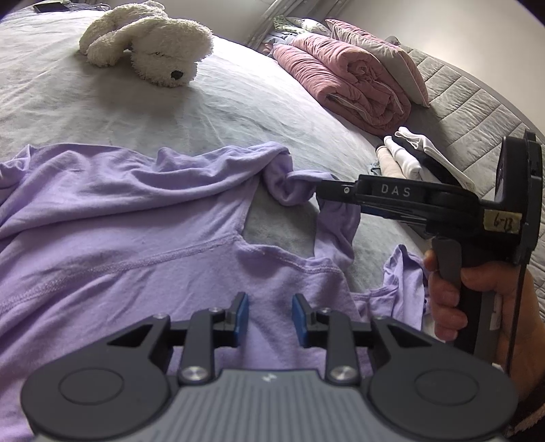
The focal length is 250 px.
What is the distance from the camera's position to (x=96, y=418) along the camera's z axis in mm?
37

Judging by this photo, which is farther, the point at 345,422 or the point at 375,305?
the point at 375,305

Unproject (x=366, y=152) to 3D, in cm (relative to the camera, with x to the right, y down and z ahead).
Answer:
(29.1, -25.9, 69.0)

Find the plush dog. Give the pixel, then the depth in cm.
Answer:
(150, 51), 27.2 cm

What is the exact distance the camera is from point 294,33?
139.5 cm

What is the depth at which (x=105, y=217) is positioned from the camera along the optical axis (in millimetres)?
138

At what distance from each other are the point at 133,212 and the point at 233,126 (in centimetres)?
22.8

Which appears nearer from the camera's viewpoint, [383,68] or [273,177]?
[273,177]

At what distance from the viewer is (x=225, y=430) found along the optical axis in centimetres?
4.2

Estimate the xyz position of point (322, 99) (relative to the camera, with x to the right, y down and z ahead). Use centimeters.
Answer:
(20.4, -52.8, 84.4)

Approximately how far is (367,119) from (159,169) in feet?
3.386

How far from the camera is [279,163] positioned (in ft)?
0.885

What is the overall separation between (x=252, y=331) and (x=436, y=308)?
14.0cm

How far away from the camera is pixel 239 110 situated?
37.9 cm

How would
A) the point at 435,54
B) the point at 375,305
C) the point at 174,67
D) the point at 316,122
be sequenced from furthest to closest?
1. the point at 435,54
2. the point at 316,122
3. the point at 174,67
4. the point at 375,305

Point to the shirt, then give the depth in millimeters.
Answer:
(112, 238), 133 millimeters

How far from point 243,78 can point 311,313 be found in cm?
63.6

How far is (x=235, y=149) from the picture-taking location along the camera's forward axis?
24.9cm

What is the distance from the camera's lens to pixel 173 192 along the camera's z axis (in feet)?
0.572
